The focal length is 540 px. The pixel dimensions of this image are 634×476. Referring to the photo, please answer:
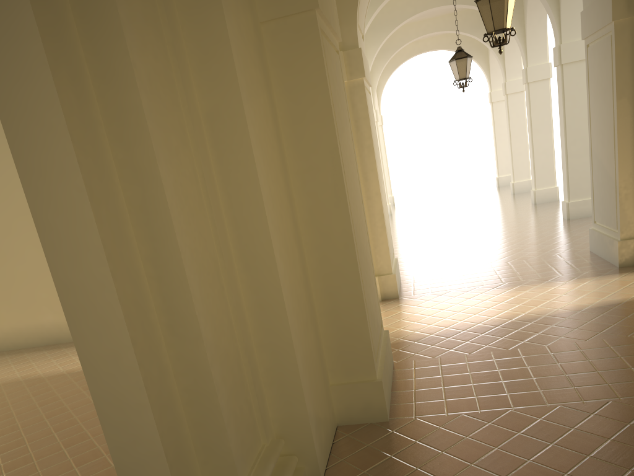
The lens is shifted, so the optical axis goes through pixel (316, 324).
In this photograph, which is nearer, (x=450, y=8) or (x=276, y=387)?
(x=276, y=387)

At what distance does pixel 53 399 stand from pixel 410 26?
714 inches

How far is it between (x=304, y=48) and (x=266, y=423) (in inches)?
117

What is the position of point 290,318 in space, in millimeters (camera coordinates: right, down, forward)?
(-197, -43, 4065)

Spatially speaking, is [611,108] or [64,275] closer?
[64,275]

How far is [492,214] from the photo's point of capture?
16725 millimetres

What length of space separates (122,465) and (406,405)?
298cm

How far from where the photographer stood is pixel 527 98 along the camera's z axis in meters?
16.2

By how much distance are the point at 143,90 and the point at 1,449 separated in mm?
5058

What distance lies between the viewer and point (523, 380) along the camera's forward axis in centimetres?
547

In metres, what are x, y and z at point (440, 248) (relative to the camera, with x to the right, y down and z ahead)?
(2.94, -1.80, 12.92)

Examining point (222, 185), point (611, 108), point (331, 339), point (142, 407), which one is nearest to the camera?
point (142, 407)

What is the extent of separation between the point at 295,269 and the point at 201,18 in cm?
187

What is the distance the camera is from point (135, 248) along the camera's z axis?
10.4 ft

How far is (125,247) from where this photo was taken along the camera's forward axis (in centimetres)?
306

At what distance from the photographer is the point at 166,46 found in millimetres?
3335

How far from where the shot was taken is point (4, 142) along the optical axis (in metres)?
9.74

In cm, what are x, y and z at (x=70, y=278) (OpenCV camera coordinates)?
(-134, -25, 293)

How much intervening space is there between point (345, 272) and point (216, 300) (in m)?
1.58

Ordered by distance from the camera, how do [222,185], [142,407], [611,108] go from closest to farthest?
[142,407]
[222,185]
[611,108]

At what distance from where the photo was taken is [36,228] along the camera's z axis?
2.88 metres

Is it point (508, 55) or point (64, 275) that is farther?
point (508, 55)

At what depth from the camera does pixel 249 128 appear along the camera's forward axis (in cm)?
364
